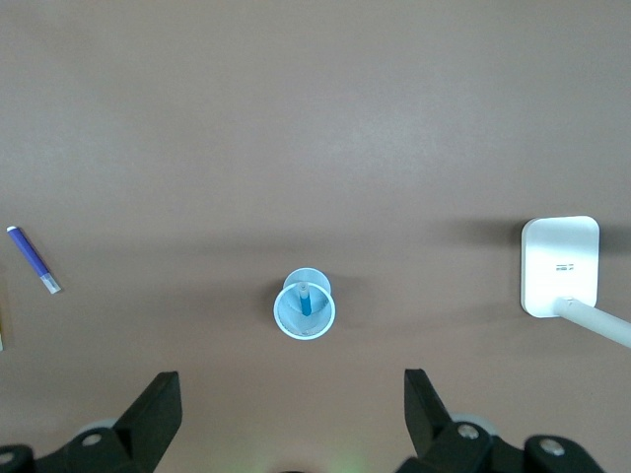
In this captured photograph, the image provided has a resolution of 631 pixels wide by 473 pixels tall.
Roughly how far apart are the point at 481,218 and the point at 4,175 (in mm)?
805

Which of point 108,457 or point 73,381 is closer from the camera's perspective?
point 108,457

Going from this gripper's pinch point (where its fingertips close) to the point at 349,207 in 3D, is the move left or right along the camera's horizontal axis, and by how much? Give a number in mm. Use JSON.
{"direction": "right", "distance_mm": 63}

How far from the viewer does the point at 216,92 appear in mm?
610

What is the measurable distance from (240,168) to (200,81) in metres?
0.152

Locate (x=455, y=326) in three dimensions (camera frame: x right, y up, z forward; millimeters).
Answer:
(237, -154, 658)

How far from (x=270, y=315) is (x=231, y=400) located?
180 millimetres

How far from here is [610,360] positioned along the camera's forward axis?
0.659 m

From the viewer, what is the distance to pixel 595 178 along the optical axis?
614 millimetres

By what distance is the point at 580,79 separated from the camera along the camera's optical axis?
59.1cm

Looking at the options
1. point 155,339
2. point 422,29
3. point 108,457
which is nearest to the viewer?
point 108,457

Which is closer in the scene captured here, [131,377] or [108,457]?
[108,457]

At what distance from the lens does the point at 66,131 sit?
62.7cm

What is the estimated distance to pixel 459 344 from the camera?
2.176 ft

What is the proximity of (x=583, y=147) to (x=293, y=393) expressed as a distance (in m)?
0.640

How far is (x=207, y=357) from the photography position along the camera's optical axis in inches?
26.78

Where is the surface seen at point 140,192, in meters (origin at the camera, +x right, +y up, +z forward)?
(-0.298, 0.076, 0.639)

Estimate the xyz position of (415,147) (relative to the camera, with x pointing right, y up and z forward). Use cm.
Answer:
(15.8, 14.6, 61.5)

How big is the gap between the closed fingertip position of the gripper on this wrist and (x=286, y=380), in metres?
0.557

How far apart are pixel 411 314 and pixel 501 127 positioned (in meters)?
0.340

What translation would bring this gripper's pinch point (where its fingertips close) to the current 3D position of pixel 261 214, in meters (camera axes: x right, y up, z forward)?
(-0.083, 0.099, 0.475)

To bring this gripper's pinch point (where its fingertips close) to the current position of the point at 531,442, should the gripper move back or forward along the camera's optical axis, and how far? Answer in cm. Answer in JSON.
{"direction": "back", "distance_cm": 6.5}

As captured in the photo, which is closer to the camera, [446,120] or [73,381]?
[446,120]

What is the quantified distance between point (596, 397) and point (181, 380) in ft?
2.436

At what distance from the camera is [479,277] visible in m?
0.644

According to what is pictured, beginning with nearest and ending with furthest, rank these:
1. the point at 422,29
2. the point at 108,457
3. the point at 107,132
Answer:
the point at 108,457, the point at 422,29, the point at 107,132

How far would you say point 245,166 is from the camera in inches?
24.69
